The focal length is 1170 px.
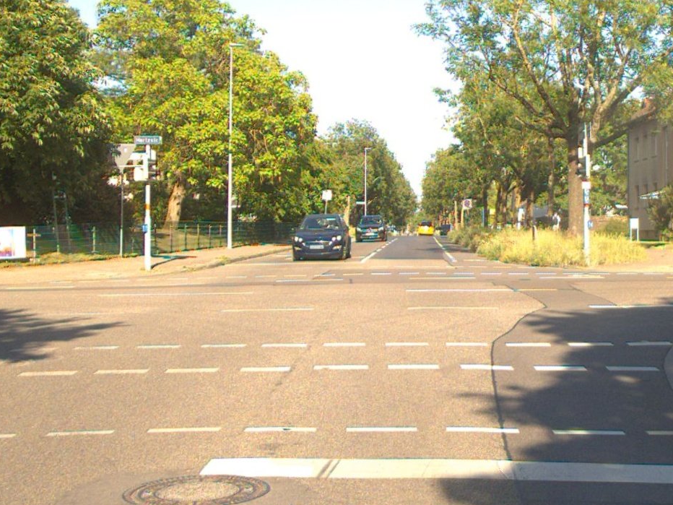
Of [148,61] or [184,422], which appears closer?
[184,422]

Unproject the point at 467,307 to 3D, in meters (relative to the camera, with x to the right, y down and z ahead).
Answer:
(2.11, 0.84, 18.73)

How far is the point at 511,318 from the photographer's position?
1627cm

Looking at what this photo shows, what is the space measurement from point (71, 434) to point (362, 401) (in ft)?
7.49

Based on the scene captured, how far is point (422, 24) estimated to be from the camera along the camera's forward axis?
126 ft

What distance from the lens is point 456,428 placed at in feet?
26.8

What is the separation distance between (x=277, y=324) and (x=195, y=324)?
3.86 ft

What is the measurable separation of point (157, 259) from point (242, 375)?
26.4 metres

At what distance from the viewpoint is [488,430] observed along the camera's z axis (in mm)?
8010

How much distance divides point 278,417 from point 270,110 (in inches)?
1779

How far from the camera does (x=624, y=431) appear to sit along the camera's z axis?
807cm

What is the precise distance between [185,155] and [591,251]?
89.1ft

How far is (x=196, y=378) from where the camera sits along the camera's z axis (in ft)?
35.8

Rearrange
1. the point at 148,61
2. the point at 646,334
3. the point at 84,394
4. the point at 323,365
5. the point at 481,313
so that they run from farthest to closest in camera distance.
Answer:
1. the point at 148,61
2. the point at 481,313
3. the point at 646,334
4. the point at 323,365
5. the point at 84,394

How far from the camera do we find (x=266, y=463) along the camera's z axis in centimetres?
702

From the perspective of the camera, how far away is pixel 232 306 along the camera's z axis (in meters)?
19.4

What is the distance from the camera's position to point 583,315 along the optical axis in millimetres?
16354

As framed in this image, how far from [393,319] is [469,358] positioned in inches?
178

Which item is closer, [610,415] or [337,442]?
[337,442]

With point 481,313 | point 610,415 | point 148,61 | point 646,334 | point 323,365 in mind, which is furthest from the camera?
point 148,61

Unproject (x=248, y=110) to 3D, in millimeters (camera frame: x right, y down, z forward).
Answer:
(-4182, -6410, 55836)

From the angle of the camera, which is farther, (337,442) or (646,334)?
(646,334)

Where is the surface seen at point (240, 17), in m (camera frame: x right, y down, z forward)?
(-4.62, -10.80, 56.64)
